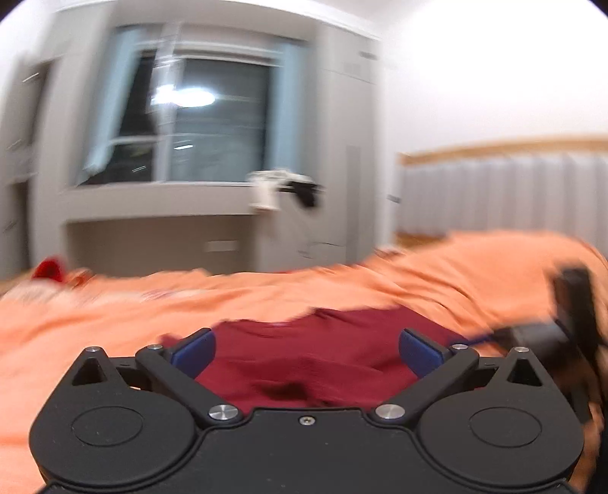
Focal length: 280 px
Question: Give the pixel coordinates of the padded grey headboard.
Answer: column 502, row 194

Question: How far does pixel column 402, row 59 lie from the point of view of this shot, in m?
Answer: 1.84

